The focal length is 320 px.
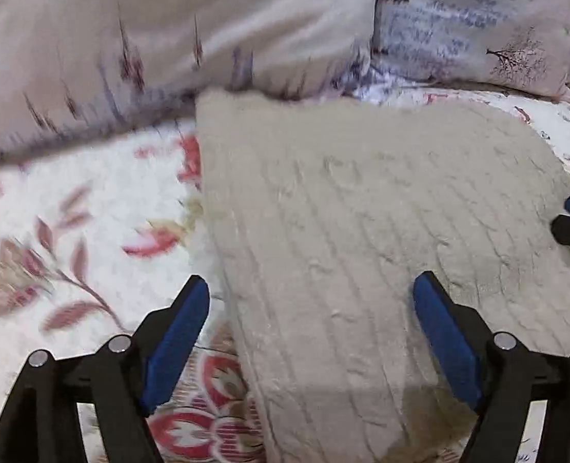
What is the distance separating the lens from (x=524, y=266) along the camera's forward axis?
117 millimetres

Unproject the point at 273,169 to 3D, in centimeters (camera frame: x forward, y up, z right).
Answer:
(15.1, 3.0, -0.6)

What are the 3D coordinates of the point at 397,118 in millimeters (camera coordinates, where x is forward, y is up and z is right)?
(201, 78, 78)

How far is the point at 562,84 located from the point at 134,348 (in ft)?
2.038

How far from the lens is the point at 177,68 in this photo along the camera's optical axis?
0.223 metres

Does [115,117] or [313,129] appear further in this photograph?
[115,117]

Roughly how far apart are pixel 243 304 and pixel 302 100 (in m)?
0.232

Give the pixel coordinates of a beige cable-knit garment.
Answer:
(354, 224)

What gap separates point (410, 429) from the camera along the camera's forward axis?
0.082 m

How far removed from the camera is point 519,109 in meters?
0.313

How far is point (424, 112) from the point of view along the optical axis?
8.22 inches

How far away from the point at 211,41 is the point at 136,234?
0.521 feet

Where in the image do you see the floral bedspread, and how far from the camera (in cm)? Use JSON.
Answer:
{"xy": [57, 254], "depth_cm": 17.9}

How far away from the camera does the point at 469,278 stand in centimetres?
11.1

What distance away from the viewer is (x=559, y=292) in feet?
0.363

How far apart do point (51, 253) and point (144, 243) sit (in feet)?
0.257

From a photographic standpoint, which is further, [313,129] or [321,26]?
[321,26]

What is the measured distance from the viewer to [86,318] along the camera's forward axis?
0.153 metres

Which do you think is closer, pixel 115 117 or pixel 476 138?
pixel 476 138
